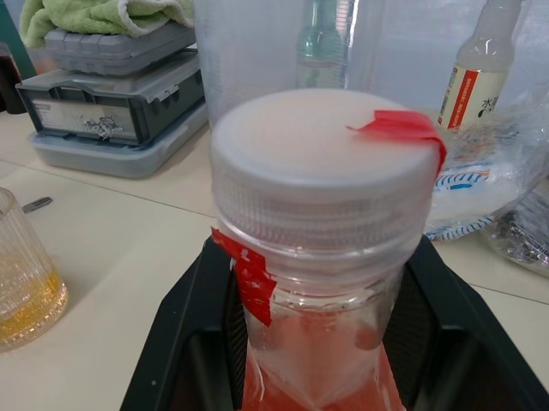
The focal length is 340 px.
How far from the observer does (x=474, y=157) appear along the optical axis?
1.028 ft

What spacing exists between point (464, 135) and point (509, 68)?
0.086 meters

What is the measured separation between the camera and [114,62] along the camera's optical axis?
1.263 ft

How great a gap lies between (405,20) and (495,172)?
0.403 meters

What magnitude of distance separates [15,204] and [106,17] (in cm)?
26.8

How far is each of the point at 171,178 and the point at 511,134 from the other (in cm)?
36.9

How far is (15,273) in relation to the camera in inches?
8.35

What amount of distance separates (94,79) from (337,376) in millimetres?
436

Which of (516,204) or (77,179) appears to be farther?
(77,179)

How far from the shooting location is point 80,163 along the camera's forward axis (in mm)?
384

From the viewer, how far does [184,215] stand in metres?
0.347

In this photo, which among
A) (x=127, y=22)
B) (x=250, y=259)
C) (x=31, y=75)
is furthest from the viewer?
(x=31, y=75)

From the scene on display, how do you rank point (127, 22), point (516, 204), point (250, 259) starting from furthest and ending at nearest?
point (127, 22)
point (516, 204)
point (250, 259)

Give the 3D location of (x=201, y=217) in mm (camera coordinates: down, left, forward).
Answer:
(16, 76, 345)

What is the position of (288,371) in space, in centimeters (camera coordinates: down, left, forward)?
(3.9, -0.3, 7.7)

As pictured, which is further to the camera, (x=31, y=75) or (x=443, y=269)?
(x=31, y=75)

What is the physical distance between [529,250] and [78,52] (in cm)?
50.4

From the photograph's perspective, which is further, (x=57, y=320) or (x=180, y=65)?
(x=180, y=65)

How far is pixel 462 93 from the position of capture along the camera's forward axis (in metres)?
0.400

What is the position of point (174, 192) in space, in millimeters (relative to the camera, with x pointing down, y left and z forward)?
(-11, 114, 382)

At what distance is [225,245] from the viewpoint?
65 millimetres

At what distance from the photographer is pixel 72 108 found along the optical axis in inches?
14.93

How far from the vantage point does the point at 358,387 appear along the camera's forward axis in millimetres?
83
